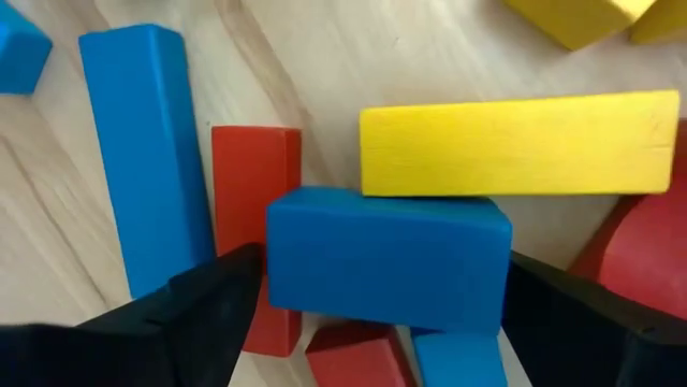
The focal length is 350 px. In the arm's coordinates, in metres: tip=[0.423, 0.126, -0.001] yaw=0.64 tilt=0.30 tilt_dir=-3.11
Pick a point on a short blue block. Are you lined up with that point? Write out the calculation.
Short blue block: at (389, 258)
Where the gripper would land: (377, 255)
Error right in the image ≈ 0.007 m
Error up in the image ≈ 0.010 m
Image right, in the arm's axes = (cos(yaw), sin(yaw)) = (cos(0.64), sin(0.64)) = (0.802, 0.597)
Image up, in the arm's axes = (-sin(yaw), cos(yaw)) = (-0.597, 0.802)
Move = error right × image right + error up × image up = 0.007 × (0.802, 0.597) + 0.010 × (-0.597, 0.802) = (0.000, 0.012) m
Target = tip + move = (0.423, 0.126) + (0.000, 0.012) = (0.423, 0.138) m
Length of the move = √(0.000² + 0.012²) = 0.012 m
Lined up (within 0.02 m)? 0.012 < 0.02, so yes
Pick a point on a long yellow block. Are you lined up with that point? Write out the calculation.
Long yellow block: at (519, 147)
Where the gripper would land: (377, 255)
Error right in the image ≈ 0.035 m
Error up in the image ≈ 0.035 m
Image right, in the arm's axes = (cos(yaw), sin(yaw)) = (cos(0.64), sin(0.64)) = (0.802, 0.597)
Image up, in the arm's axes = (-sin(yaw), cos(yaw)) = (-0.597, 0.802)
Move = error right × image right + error up × image up = 0.035 × (0.802, 0.597) + 0.035 × (-0.597, 0.802) = (0.007, 0.049) m
Target = tip + move = (0.423, 0.126) + (0.007, 0.049) = (0.430, 0.175) m
Length of the move = √(0.007² + 0.049²) = 0.049 m
Lined up (within 0.02 m)? 0.049 ≥ 0.02, so no
